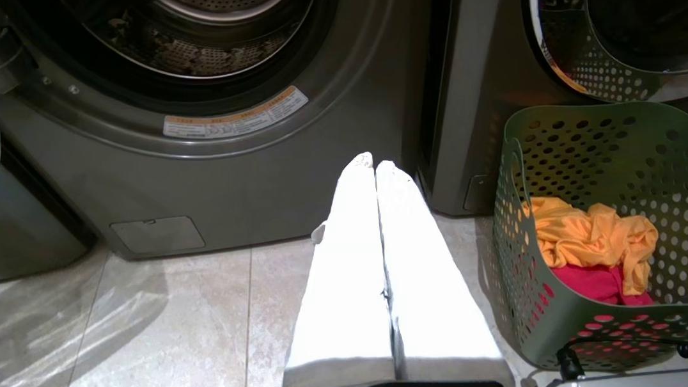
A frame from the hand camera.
### Tell me the distance from the viewpoint to the spot at (644, 216). A rough figure will do.
731 mm

### the spot at (378, 107) or the spot at (66, 338) nearer to camera
The spot at (378, 107)

### What distance separates the spot at (52, 156) from the camera? A rough figure will do.
652 mm

### The spot at (590, 116) — depth? A rough figure will do.
702 mm

### what is distance of the spot at (195, 350) to the camera
A rough figure will do.
775 mm

